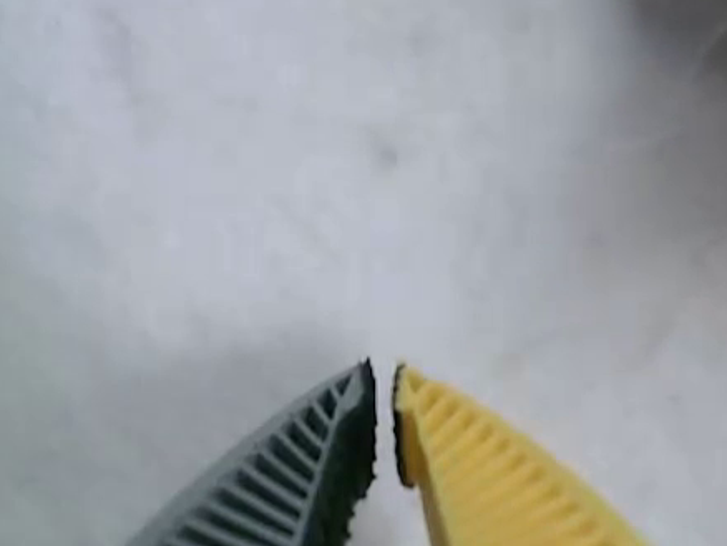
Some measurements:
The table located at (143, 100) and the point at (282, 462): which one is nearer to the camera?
Should be the point at (282, 462).
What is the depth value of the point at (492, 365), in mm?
Roughly 149 mm from the viewpoint.
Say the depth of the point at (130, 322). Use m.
About 0.159 m.
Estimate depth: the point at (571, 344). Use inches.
About 5.8 in.
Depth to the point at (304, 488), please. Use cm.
Somewhere near 10.2 cm.
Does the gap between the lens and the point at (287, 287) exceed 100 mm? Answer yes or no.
yes
